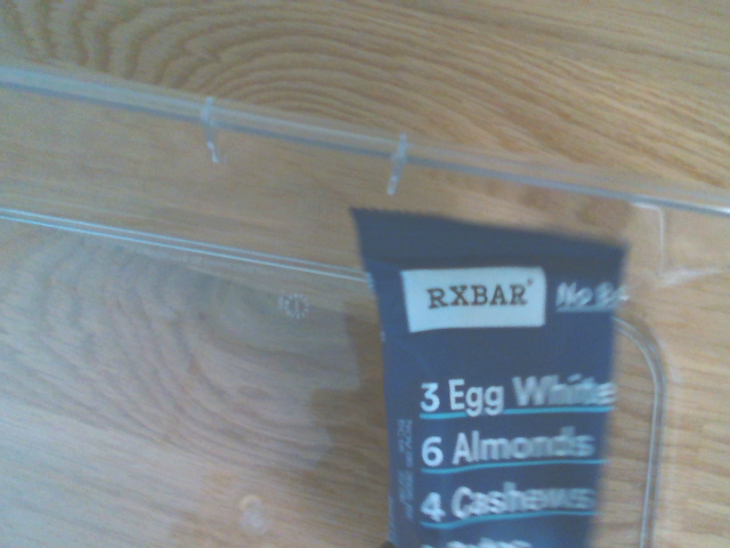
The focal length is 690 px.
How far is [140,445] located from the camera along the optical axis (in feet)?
0.69

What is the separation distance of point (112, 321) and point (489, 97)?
140 millimetres

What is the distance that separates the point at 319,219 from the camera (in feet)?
0.73

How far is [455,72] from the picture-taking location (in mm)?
229

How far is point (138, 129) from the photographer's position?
0.730ft

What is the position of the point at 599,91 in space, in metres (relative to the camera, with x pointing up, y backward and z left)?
(0.060, -0.228, -0.077)

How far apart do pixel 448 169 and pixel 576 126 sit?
0.04m

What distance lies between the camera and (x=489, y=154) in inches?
8.93

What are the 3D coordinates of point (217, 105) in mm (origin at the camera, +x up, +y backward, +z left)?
(55, -226, 48)

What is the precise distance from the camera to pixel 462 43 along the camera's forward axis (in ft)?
0.76

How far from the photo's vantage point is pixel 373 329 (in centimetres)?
21.9

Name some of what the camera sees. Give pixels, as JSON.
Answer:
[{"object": "protein bar", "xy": [502, 412]}]

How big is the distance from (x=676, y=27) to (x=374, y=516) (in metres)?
0.19

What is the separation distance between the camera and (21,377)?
211mm

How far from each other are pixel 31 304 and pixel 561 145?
0.574 feet
